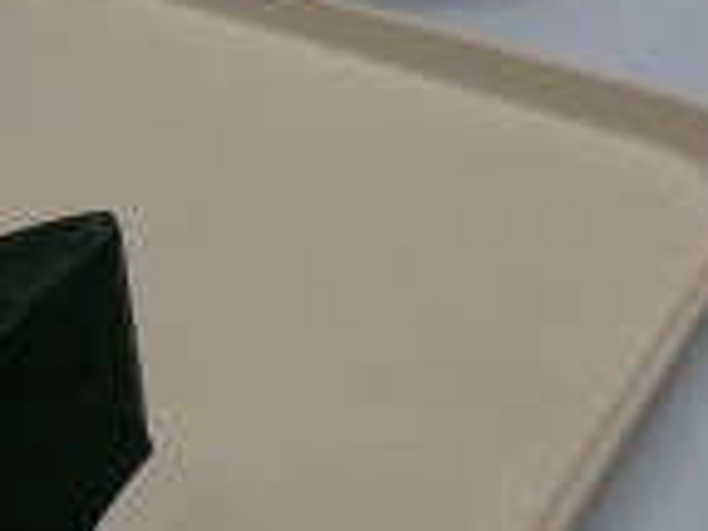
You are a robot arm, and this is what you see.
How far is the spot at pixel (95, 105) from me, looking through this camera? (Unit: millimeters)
291 millimeters.

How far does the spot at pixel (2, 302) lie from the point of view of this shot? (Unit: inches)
3.1 inches.

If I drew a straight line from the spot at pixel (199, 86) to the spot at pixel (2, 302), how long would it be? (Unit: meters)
0.222 meters.

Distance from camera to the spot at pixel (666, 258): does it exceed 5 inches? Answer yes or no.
Yes.

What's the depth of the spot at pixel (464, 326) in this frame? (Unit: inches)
8.4 inches.

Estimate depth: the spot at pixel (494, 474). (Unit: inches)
7.3 inches.

